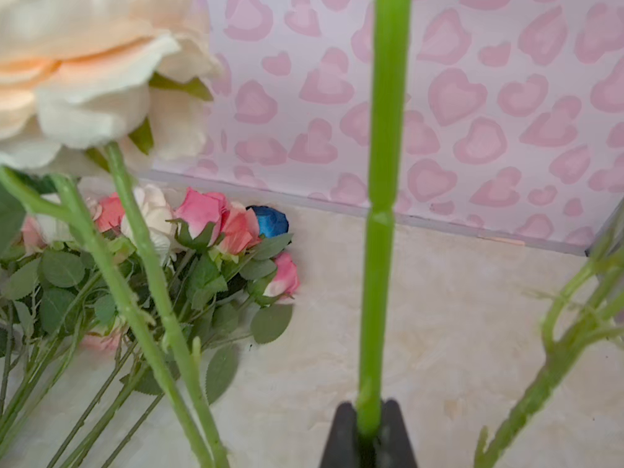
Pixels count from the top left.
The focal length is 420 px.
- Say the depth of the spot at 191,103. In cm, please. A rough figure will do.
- It's 13 cm away.
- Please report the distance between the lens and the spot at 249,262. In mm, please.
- The camera is 489 mm from the spot at 249,262.
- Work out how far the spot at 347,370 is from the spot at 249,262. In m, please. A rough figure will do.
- Around 0.16 m, point to point.
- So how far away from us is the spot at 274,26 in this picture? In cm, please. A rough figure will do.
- Roughly 48 cm from the viewpoint.
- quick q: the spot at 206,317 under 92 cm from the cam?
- yes
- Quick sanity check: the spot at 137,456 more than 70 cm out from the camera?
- no
